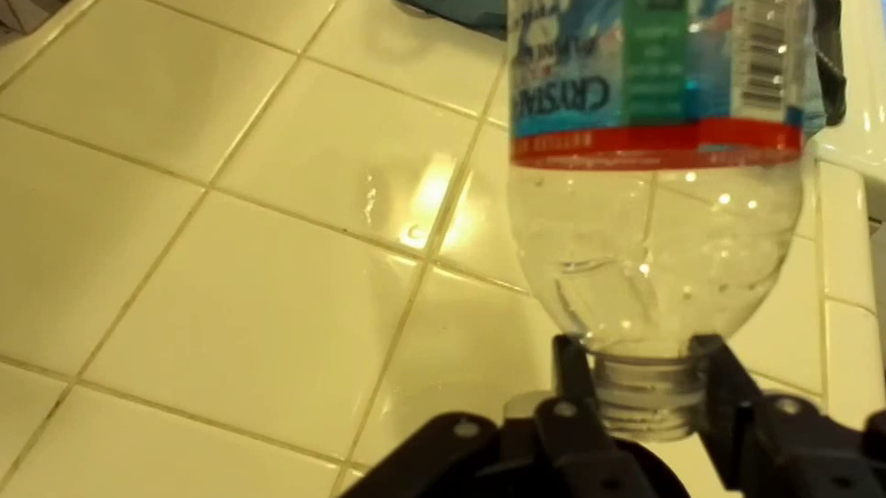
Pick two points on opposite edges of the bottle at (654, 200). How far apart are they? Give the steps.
Real span ≈ 6.3 cm
Edges: (508, 200), (801, 200)
Span in the image = 801 − 508 = 293 px
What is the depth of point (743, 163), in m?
0.135
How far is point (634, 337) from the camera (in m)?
0.148
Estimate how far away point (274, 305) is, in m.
0.310
